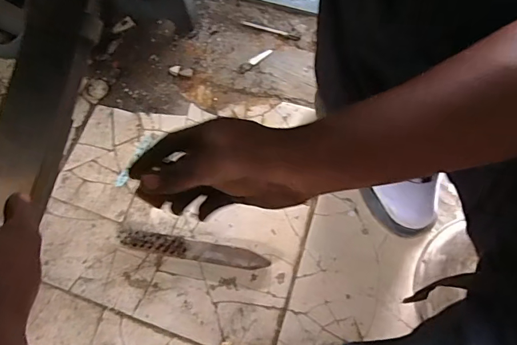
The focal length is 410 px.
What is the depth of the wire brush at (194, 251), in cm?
61.2
